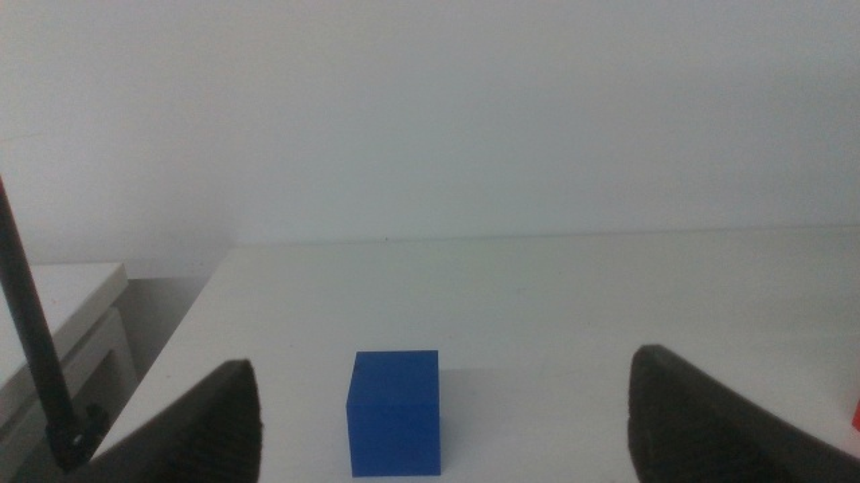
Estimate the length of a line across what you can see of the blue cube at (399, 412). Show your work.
Actual size ≈ 4.8 cm
Edge pixels: (347, 414), (438, 412)
Size in the image = √((438 - 347)² + (414 - 412)²) = 91 px
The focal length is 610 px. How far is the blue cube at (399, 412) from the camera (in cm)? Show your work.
Distance = focal length · actual size / size in the image = 610 · 4.8 / 91 = 32.2 cm
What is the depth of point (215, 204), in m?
0.626
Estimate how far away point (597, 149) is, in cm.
61.5
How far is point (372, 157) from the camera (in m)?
0.610
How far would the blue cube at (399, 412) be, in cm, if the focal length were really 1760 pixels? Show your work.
Distance = focal length · actual size / size in the image = 1760 · 4.8 / 91 = 92.8 cm
